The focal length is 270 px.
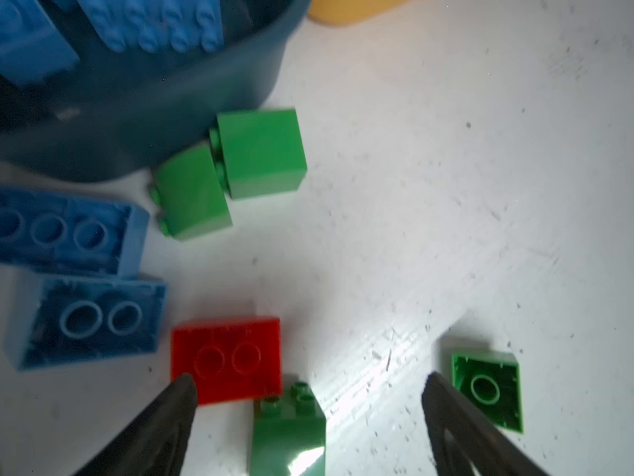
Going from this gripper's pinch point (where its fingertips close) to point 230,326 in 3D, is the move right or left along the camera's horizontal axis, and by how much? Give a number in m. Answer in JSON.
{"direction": "left", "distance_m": 0.036}

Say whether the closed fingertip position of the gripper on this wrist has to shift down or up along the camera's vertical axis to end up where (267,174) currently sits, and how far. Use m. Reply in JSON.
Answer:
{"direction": "up", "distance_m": 0.077}

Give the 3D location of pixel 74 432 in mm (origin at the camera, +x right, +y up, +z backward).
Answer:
(-112, -84, -121)

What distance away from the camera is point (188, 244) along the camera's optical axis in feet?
0.465

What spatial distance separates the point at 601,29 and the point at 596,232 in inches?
7.04

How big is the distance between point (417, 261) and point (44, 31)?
0.725 feet

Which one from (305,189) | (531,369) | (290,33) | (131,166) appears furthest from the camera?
(531,369)

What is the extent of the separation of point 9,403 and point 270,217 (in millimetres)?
143

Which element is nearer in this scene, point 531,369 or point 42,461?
point 42,461

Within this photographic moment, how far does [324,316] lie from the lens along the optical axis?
155mm

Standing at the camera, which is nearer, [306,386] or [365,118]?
[306,386]

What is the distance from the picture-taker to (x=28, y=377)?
0.119 metres

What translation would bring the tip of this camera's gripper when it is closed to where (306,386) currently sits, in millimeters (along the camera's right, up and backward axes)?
(-1, -22, -43)

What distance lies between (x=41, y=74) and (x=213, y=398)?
170 millimetres

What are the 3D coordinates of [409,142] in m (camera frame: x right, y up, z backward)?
(0.062, 0.061, -0.183)

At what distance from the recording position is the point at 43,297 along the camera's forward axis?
0.094 metres

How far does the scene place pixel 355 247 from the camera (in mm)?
164

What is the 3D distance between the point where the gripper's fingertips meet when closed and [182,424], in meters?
0.041

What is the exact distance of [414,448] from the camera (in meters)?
0.158

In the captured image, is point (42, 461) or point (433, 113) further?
point (433, 113)

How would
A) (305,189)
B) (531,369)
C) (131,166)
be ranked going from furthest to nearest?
(531,369) → (305,189) → (131,166)

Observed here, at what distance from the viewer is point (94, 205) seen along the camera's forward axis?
4.54 inches

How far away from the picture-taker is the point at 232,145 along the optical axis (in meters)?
0.122

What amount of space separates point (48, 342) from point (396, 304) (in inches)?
6.50

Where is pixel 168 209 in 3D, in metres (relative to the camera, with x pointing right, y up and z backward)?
(-0.069, 0.012, -0.121)

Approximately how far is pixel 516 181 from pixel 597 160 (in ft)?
0.281

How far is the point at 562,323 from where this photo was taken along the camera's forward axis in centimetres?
19.3
